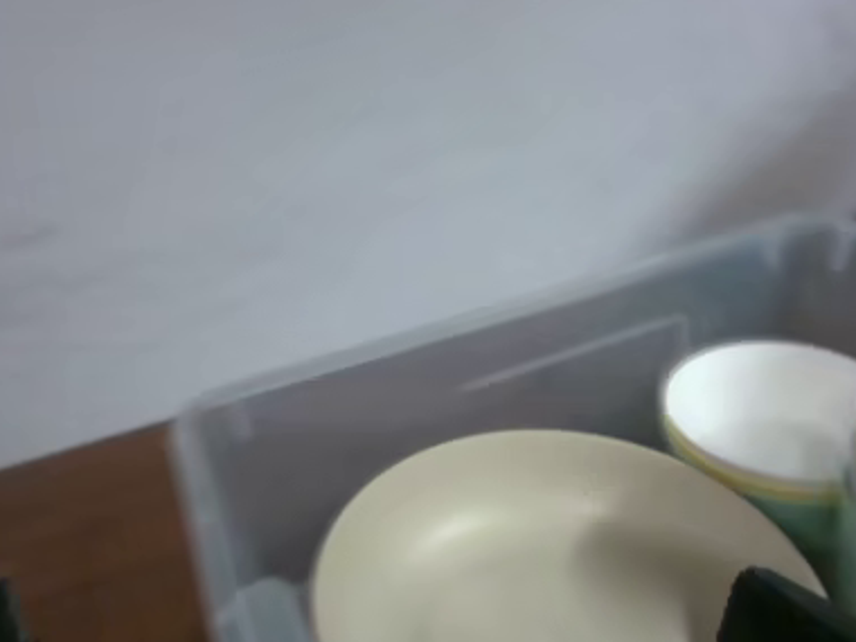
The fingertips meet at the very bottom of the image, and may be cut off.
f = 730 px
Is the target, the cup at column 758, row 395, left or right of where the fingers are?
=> Right
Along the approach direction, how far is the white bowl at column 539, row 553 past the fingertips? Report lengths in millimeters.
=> 221 millimetres
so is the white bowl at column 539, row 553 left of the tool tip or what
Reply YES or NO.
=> NO
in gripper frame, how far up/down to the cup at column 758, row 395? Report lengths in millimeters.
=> Down: 132 millimetres
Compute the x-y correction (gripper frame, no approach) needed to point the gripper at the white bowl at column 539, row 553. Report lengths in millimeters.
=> Right: 80 millimetres / down: 184 millimetres
